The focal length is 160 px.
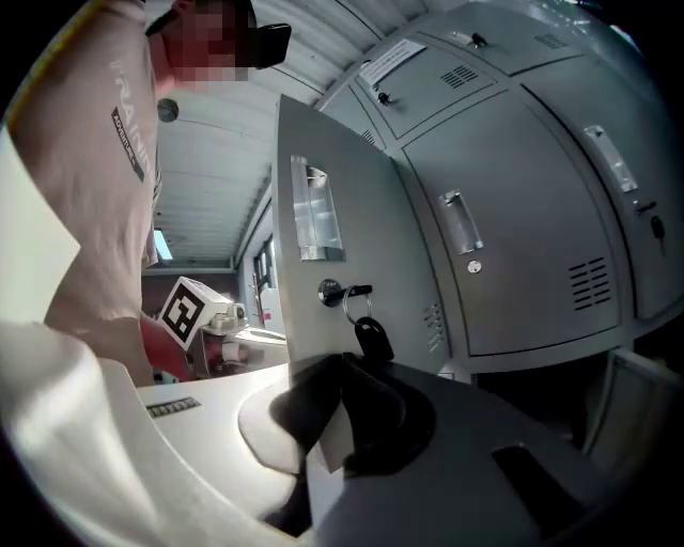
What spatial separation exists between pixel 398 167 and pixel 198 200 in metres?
2.83

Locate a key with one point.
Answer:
[347, 291]

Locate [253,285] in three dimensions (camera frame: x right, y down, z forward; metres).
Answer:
(-1.832, 0.216, 3.106)

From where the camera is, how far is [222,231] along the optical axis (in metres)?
2.64

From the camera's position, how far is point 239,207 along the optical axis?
2.27 metres

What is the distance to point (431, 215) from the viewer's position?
0.25 meters

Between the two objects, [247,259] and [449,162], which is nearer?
[449,162]

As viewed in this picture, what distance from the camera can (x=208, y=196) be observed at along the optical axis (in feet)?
5.93

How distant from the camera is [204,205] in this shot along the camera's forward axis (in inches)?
75.68

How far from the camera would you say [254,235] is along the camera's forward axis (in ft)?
8.99

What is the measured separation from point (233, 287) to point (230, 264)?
0.60 meters

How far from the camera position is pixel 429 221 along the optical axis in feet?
0.85

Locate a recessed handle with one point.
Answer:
(315,213)

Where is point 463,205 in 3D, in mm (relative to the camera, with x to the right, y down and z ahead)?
(195, -112, 213)

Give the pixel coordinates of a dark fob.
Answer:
[372,340]

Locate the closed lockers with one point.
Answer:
[514, 213]

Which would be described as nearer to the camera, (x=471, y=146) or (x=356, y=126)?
(x=471, y=146)

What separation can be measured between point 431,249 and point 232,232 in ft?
11.59

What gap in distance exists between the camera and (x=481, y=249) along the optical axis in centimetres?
19.8

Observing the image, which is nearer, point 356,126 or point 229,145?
point 356,126

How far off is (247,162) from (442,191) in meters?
2.28
